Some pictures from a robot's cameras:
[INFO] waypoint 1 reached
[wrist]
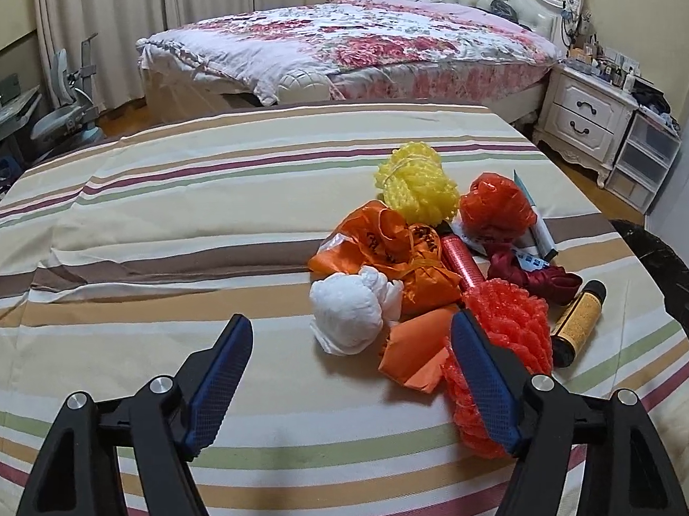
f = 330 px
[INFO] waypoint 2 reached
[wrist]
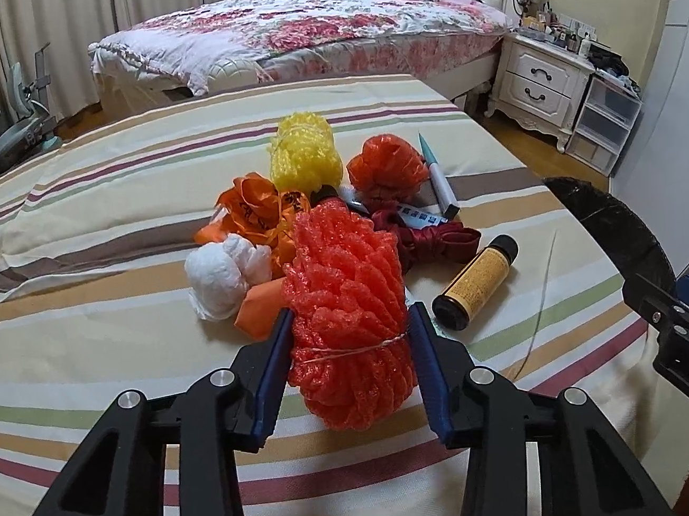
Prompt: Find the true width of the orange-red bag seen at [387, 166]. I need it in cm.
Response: 5 cm

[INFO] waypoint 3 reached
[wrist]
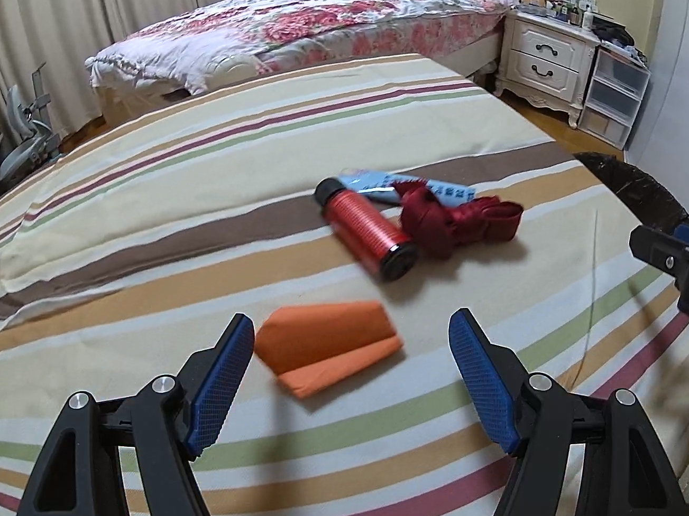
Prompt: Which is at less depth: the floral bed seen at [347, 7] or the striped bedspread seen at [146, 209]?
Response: the striped bedspread

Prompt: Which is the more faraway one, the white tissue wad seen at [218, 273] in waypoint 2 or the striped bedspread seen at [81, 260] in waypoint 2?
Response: the striped bedspread

